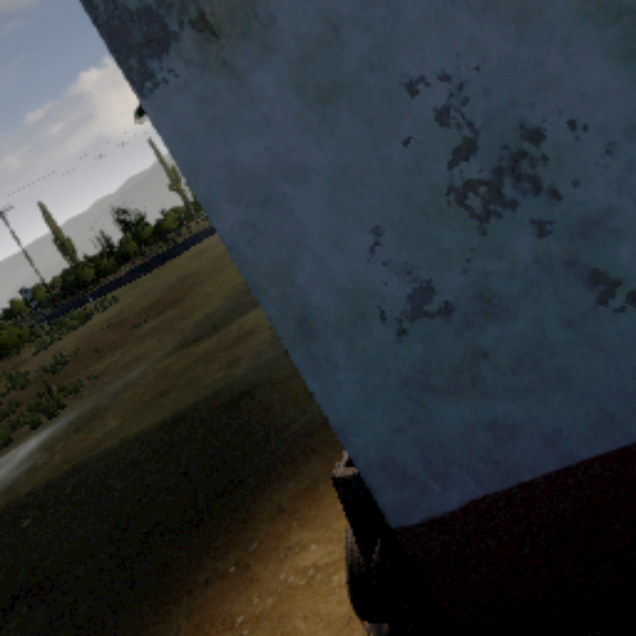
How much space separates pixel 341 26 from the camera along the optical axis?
323 cm

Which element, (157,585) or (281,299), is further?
(157,585)

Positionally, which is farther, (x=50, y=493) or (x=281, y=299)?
(x=50, y=493)

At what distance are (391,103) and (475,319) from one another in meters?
1.05

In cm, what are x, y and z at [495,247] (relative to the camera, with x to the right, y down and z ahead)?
(79, -32, 344)

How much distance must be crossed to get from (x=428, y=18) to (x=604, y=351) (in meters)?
1.64

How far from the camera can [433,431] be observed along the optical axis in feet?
12.8

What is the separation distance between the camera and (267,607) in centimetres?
612

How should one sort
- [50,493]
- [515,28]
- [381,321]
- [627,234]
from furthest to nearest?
[50,493]
[381,321]
[627,234]
[515,28]

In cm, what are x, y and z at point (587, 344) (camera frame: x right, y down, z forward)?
(120, 10, 351)

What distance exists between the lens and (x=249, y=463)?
9.25 m

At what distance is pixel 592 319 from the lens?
3457mm

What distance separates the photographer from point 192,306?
2413 centimetres

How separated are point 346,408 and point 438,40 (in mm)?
1807

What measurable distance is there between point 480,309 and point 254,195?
116cm

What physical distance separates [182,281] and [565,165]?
1113 inches

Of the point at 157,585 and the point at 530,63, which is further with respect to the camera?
the point at 157,585

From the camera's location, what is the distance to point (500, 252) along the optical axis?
345cm

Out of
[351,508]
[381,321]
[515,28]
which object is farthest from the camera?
[351,508]

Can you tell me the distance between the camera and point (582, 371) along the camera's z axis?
11.7 feet

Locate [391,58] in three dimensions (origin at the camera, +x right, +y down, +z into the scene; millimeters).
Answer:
(313, -1106, 3233)

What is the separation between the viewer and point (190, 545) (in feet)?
26.8

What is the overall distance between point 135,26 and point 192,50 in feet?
0.95
